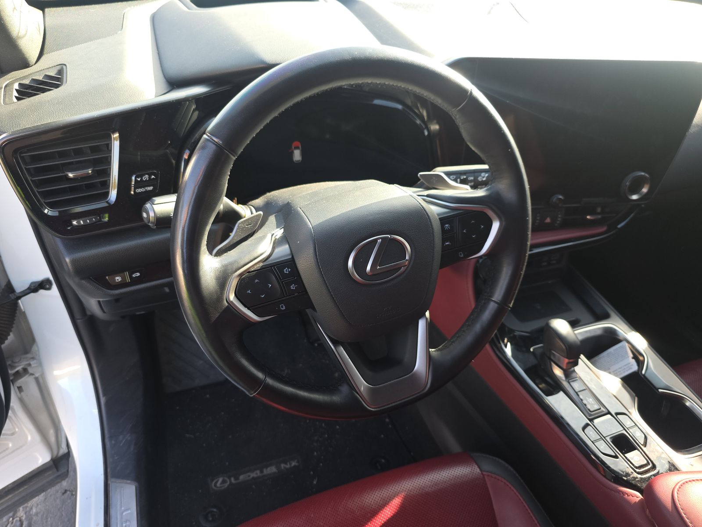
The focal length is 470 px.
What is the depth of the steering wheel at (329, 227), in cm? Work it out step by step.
Edges: (350, 48), (350, 419)
Real size ≈ 38.9 cm
Size in pixels = 419 − 48 = 371 px
Distance = focal length × real size / size in pixels = 470 × 38.9 / 371 = 49.3 cm
